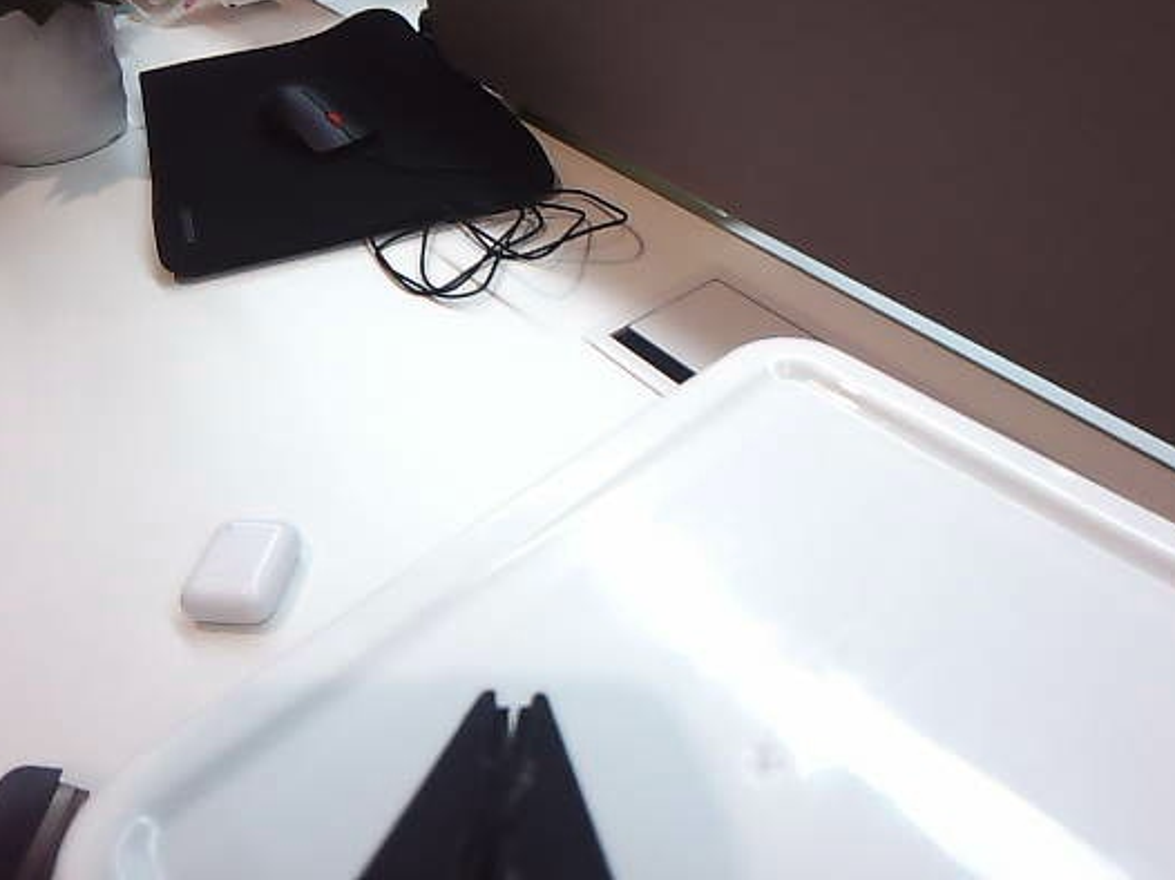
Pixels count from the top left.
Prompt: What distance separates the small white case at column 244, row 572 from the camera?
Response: It's about 47.5 centimetres away.

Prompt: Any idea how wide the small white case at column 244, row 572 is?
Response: Approximately 4.3 centimetres.

